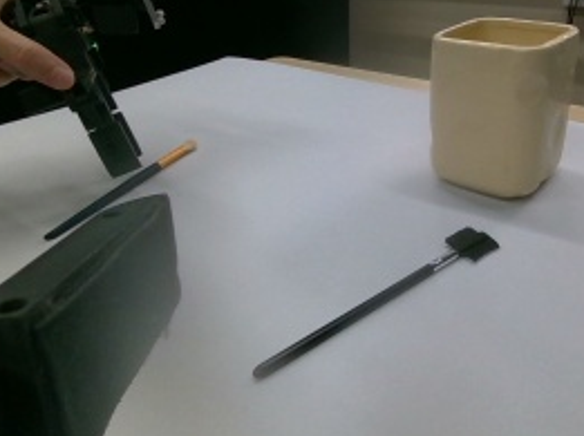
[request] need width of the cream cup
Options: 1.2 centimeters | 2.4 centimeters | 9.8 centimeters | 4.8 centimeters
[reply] 9.8 centimeters
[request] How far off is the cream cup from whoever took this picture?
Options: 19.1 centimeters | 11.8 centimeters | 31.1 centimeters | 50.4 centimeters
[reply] 31.1 centimeters
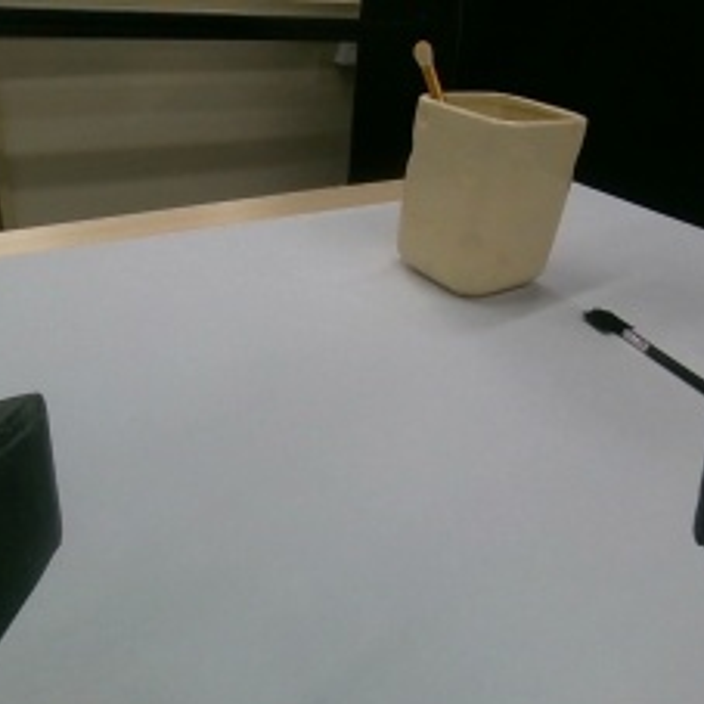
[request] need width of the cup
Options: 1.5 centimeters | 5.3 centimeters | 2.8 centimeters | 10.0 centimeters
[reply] 10.0 centimeters
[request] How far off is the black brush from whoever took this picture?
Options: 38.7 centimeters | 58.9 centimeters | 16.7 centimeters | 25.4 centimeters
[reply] 38.7 centimeters
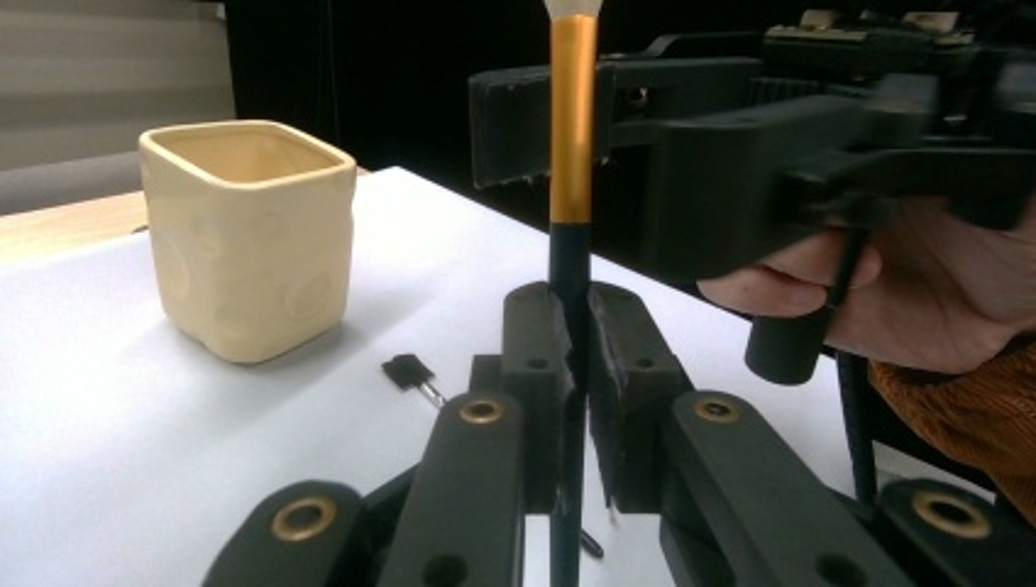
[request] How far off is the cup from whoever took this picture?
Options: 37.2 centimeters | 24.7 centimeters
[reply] 24.7 centimeters
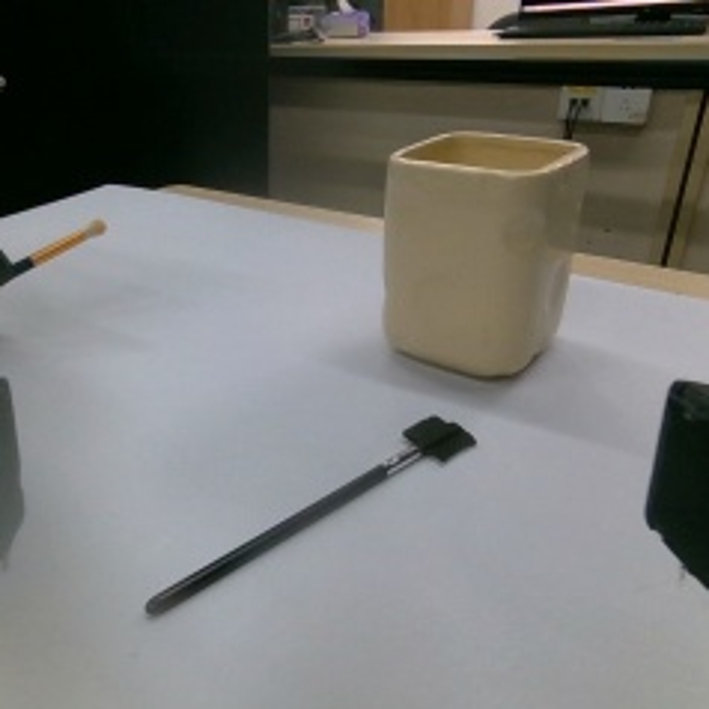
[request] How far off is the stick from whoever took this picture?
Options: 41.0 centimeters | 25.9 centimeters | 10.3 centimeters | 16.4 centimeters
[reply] 25.9 centimeters
